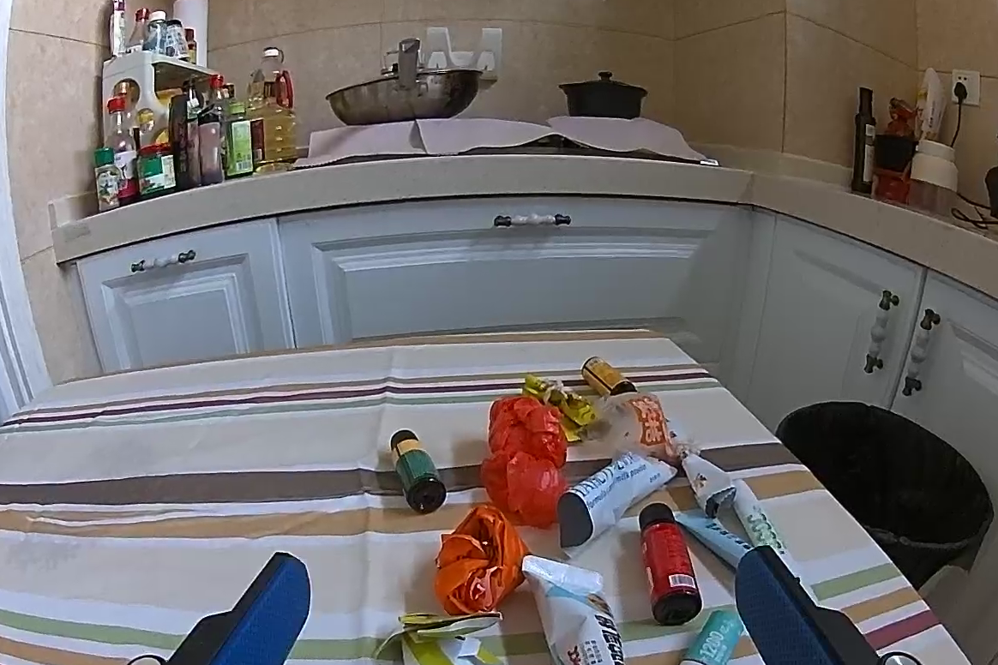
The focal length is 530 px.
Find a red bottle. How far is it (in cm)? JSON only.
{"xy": [676, 600], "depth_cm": 21.8}
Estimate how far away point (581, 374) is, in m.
0.47
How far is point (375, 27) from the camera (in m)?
0.99
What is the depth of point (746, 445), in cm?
36.2
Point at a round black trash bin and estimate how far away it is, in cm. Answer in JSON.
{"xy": [896, 476], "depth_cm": 53.8}
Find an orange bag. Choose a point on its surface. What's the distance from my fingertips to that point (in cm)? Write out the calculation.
Where the fingertips would meet: pixel (519, 548), depth ≈ 13.1 cm
Orange bag: pixel (481, 557), depth ≈ 23.0 cm
Forward = object depth − fingertip depth = 23.0 − 13.1 = 9.9 cm
Right of the fingertips ≈ -1.7 cm
Down from the fingertips ≈ 3.1 cm
Total distance = √(forward² + right² + down²) = √(9.9² + (-1.7)² + 3.1²) = 10.5 cm
